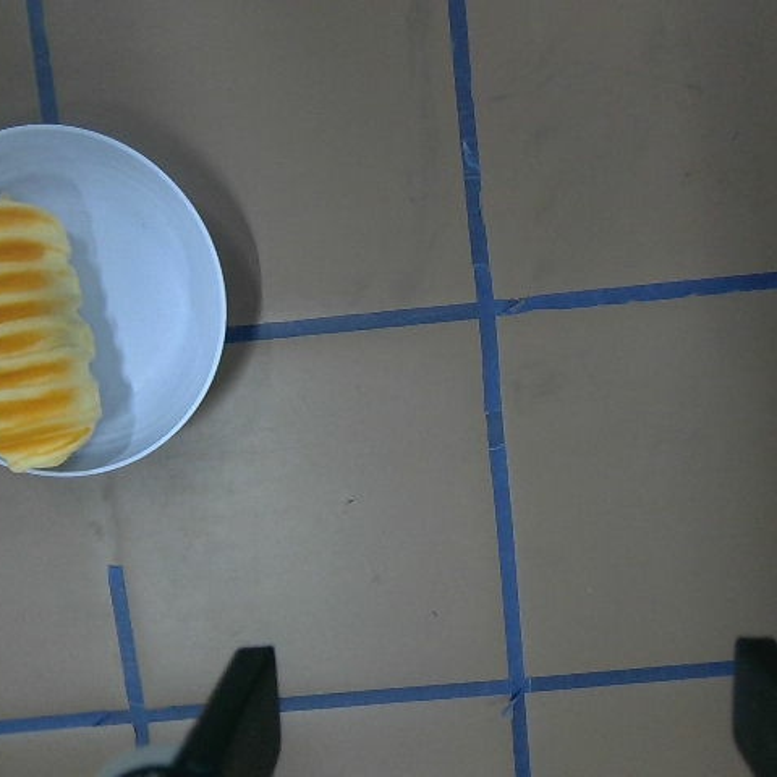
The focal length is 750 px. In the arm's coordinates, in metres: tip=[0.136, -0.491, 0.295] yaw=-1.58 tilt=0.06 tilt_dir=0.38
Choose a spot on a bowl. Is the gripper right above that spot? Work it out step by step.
Bowl: at (144, 259)
Spot straight below the gripper: (477, 453)
Gap right in the image: about -0.196 m
Gap up in the image: about 0.122 m
Image right, in the arm's axes = (cos(yaw), sin(yaw)) = (cos(-1.58), sin(-1.58)) = (-0.009, -1.000)
Image up, in the arm's axes = (-sin(yaw), cos(yaw)) = (1.000, -0.009)
Move = gap right * image right + gap up * image up = -0.196 * (-0.009, -1.000) + 0.122 * (1.000, -0.009) = (0.124, 0.195) m
New position = tip + move = (0.136, -0.491) + (0.124, 0.195) = (0.260, -0.296) m
Distance to move = sqrt(0.124^2 + 0.195^2) = 0.231 m
Lined up (within 0.02 m)? 0.231 >= 0.02, so no
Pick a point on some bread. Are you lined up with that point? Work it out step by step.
Bread: at (29, 340)
Spot straight below the gripper: (477, 453)
Gap right in the image: about -0.245 m
Gap up in the image: about 0.075 m
Image right, in the arm's axes = (cos(yaw), sin(yaw)) = (cos(-1.58), sin(-1.58)) = (-0.009, -1.000)
Image up, in the arm's axes = (-sin(yaw), cos(yaw)) = (1.000, -0.009)
Move = gap right * image right + gap up * image up = -0.245 * (-0.009, -1.000) + 0.075 * (1.000, -0.009) = (0.077, 0.244) m
New position = tip + move = (0.136, -0.491) + (0.077, 0.244) = (0.213, -0.247) m
Distance to move = sqrt(0.077^2 + 0.244^2) = 0.256 m
Lined up (within 0.02 m)? 0.256 >= 0.02, so no
